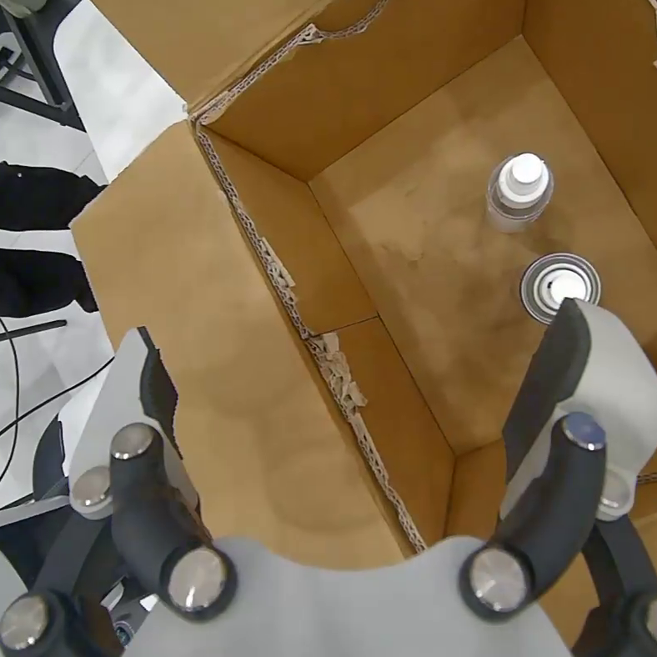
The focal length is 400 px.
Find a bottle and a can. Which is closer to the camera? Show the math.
Bottle: pixel (522, 184), depth ≈ 21.4 cm
Can: pixel (551, 278), depth ≈ 23.6 cm
Depths: 21.4 < 23.6
Answer: bottle
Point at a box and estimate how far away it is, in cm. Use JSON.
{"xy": [363, 31], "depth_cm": 24.3}
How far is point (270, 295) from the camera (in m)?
0.224
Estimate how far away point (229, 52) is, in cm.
22.6
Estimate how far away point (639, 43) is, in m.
0.183
